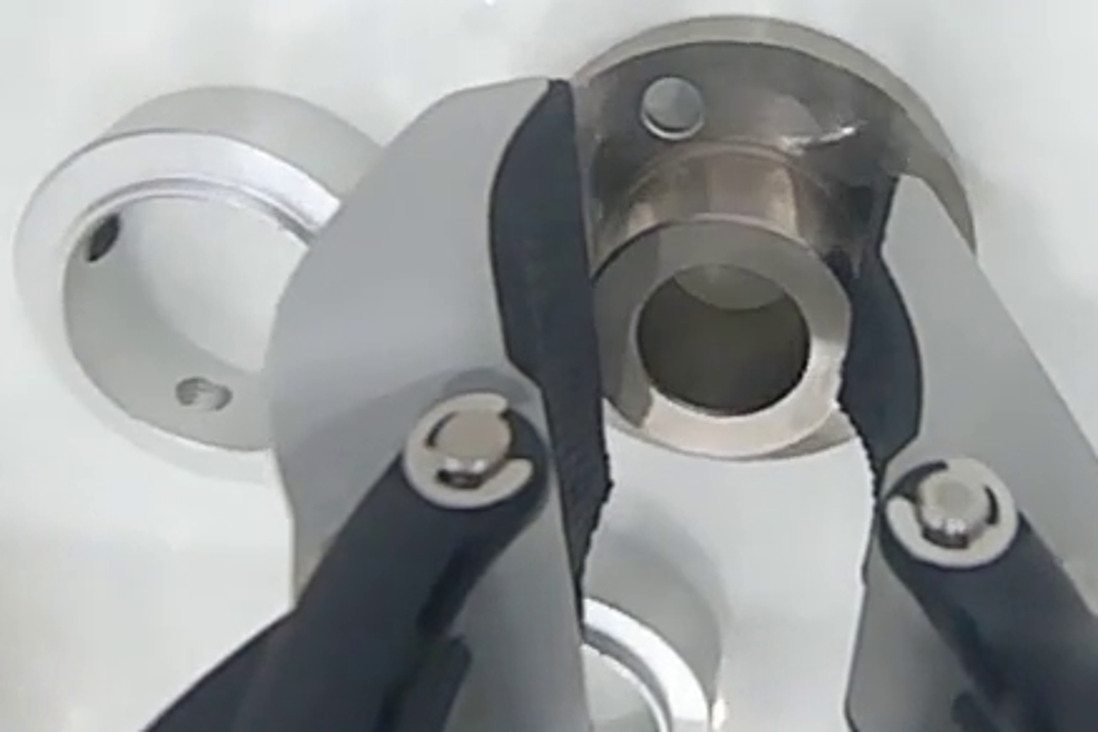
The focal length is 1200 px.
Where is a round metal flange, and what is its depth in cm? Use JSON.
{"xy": [743, 156], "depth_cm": 12.9}
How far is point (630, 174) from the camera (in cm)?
13.0
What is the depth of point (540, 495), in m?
0.087
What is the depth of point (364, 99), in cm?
14.3
